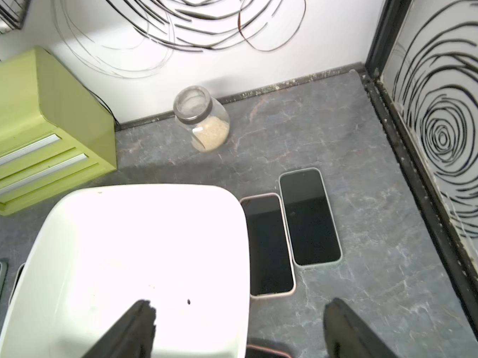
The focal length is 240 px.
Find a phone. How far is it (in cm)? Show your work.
Position in the image: (313, 233)
Endpoints: (300, 170), (319, 263)
Size in the image = √((319 − 300)² + (263 − 170)²) = 95 px
Real size ≈ 14.7 cm
Distance = focal length × real size ÷ size in the image = 240 × 14.7 ÷ 95 = 37.1 cm
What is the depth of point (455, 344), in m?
0.29
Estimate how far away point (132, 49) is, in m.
0.46
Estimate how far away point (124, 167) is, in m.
0.52
